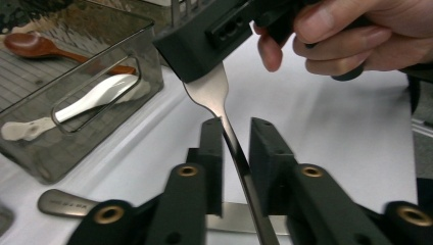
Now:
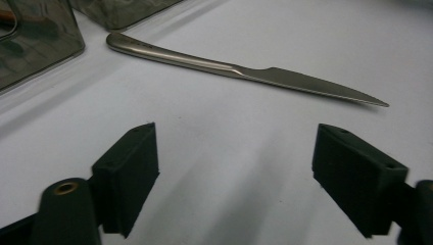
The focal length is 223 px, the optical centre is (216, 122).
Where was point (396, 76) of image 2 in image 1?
[368, 173]
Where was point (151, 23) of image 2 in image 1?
[93, 160]
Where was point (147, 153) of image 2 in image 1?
on the gripper
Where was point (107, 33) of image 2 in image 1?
[42, 189]
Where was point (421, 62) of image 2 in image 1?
[394, 145]
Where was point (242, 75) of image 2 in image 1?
hidden
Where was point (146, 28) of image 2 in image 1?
[87, 167]
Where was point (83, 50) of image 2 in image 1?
[10, 223]
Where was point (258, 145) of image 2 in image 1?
out of view
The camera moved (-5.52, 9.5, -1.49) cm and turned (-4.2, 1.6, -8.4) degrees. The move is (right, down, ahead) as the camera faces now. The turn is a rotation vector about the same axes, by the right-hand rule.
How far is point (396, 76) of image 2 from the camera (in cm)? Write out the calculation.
In image 1: (368, 173)
Lens distortion: small
With the camera's turn undone = (368, 173) rotated by (4.2, -1.6, 8.4) degrees = (349, 176)
Parallax in y = 176 − 76 = 100 px
Pixels from centre = 176 − 122 = 54 px
Depth = (focal length × move down − pixels from centre × move ahead) ÷ parallax = (223 × 9.5 − 54 × (-1.49)) ÷ 100 = (2118.5 − (-80.46)) ÷ 100 = 2198.96 ÷ 100 = 22.0 cm
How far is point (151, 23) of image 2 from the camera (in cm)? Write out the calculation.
In image 1: (93, 160)
Lens distortion: small
With the camera's turn undone = (93, 160) rotated by (4.2, -1.6, 8.4) degrees = (83, 125)
Parallax in y = 125 − 23 = 102 px
Pixels from centre = 125 − 122 = 3 px
Depth = (focal length × move down − pixels from centre × move ahead) ÷ parallax = (223 × 9.5 − 3 × (-1.49)) ÷ 102 = (2118.5 − (-4.47)) ÷ 102 = 2122.97 ÷ 102 = 20.8 cm
